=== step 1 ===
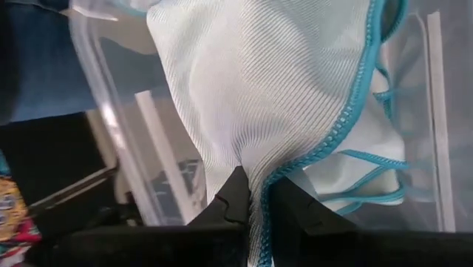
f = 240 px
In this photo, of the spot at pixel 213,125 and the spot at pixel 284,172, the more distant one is the spot at pixel 213,125.
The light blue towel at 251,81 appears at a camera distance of 10.7 cm.
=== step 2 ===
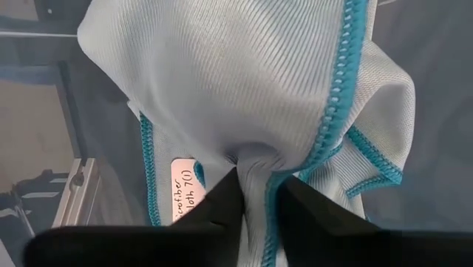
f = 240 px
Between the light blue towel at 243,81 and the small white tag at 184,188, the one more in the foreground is the light blue towel.
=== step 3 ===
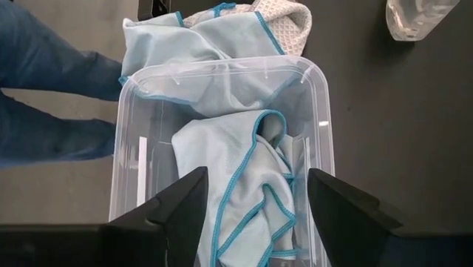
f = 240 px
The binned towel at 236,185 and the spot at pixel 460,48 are 35.2 cm apart.
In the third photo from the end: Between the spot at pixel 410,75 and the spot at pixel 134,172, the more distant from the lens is the spot at pixel 410,75.
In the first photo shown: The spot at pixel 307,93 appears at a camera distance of 9.8 cm.
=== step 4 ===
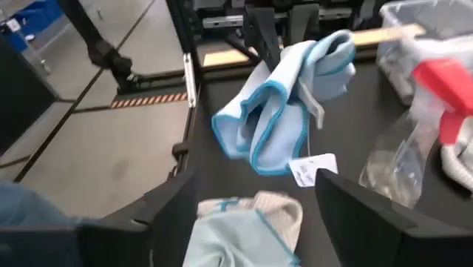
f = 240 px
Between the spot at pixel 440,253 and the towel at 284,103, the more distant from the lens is the towel at 284,103.
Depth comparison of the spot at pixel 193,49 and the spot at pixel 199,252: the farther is the spot at pixel 193,49.
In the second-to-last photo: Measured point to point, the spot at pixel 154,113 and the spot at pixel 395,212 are 22.2 cm apart.
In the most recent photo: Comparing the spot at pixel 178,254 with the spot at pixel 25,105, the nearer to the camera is the spot at pixel 178,254.
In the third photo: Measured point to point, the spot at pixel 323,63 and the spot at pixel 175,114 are 22.6 cm apart.
